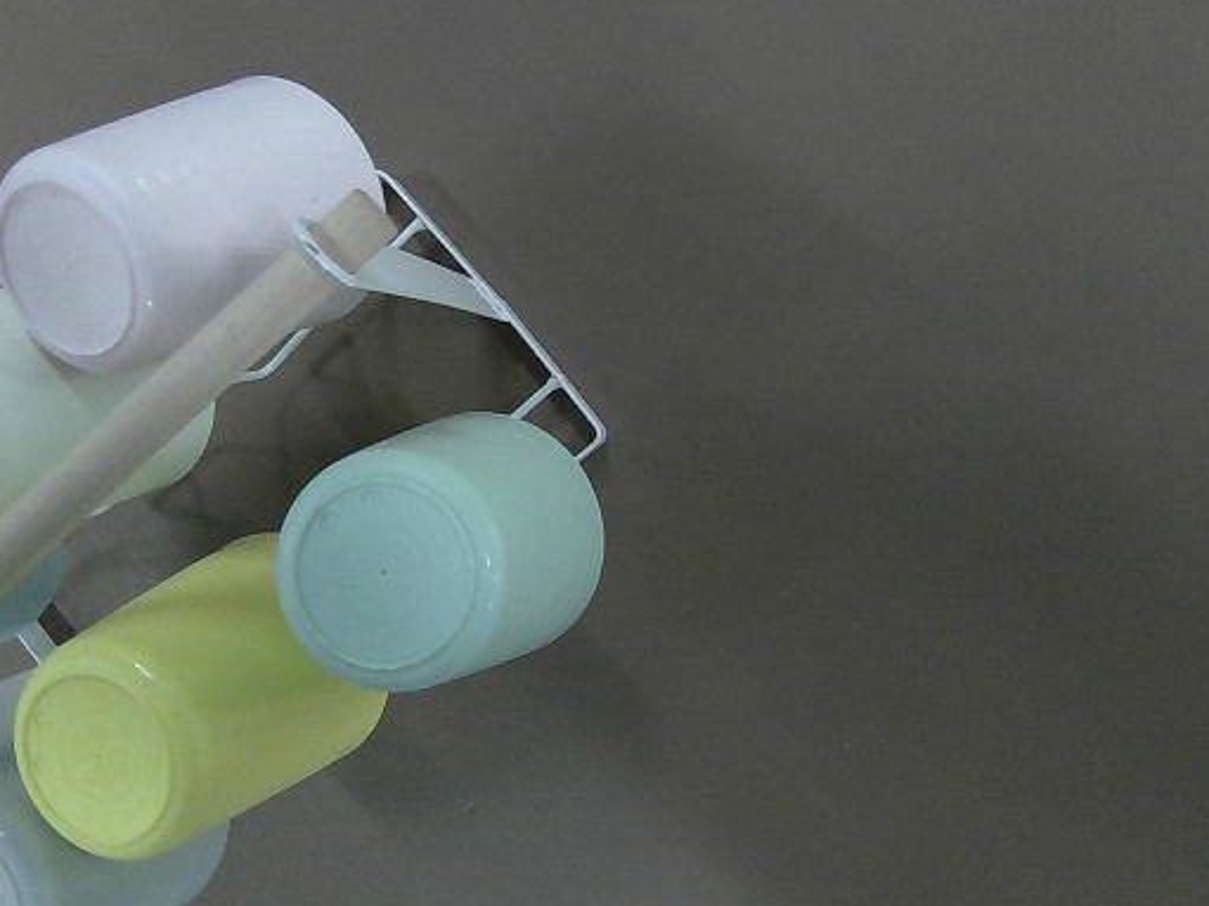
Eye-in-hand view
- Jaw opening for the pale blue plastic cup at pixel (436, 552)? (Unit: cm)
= 5.9
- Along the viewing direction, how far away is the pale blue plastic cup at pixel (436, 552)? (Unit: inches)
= 9.9
